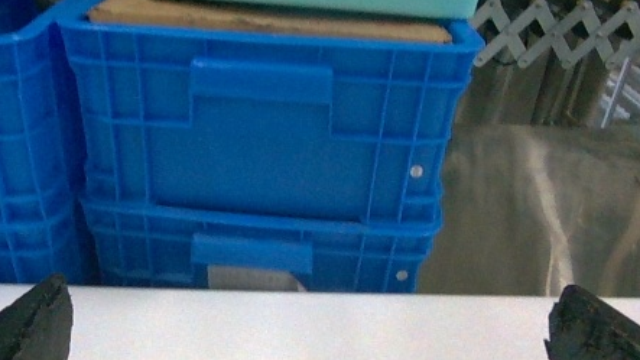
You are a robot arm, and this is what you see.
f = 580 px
By how much, and which way, is the royal-blue crate at (237, 123) off to the side of the gripper?
Roughly 0.031 m to the left for the royal-blue crate at (237, 123).

How much approach distance remains between the fingertips and the royal-blue crate at (237, 123)?
Approx. 0.327 m.

